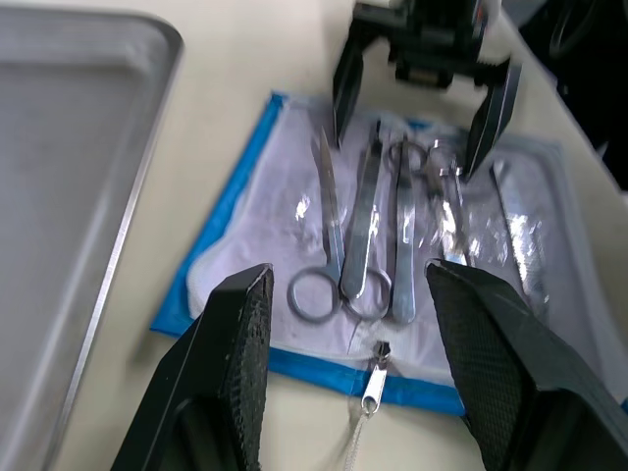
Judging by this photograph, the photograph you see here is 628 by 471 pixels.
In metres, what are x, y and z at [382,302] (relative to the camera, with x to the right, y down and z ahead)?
(0.029, 0.029, 0.166)

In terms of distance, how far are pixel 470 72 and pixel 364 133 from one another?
7.3 centimetres

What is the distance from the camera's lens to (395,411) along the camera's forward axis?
14.6cm

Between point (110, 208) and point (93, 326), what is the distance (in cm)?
6.3

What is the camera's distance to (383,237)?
0.19 meters

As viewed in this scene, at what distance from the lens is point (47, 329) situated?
0.513 ft

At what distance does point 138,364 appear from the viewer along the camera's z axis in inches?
5.84

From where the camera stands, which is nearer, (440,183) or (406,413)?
(406,413)

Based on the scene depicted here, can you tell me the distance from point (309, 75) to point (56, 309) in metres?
0.21

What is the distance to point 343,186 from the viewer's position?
20.5cm

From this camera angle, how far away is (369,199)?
0.653 ft

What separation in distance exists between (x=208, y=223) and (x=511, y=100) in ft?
0.59

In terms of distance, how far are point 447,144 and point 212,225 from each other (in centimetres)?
14.5

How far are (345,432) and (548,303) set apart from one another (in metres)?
0.11

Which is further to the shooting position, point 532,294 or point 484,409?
point 532,294

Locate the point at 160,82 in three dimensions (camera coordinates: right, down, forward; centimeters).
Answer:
(-10.0, -9.8, 24.8)

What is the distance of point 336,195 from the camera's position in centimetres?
20.1

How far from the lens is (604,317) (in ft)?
0.56

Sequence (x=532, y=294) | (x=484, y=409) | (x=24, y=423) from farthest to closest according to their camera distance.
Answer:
(x=532, y=294), (x=24, y=423), (x=484, y=409)

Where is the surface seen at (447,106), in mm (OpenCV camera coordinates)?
(88, -84, 254)

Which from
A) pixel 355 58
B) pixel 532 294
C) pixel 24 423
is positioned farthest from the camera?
pixel 355 58

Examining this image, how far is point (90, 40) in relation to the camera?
25.0 centimetres

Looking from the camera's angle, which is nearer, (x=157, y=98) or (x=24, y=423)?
(x=24, y=423)
